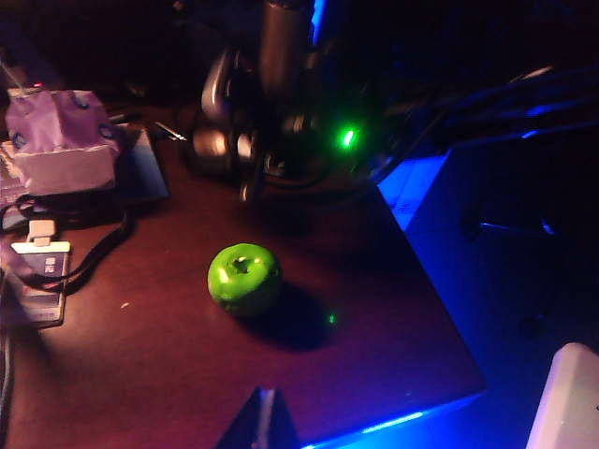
**How far are the gripper fingertips from the green apple?**
around 35.9 centimetres

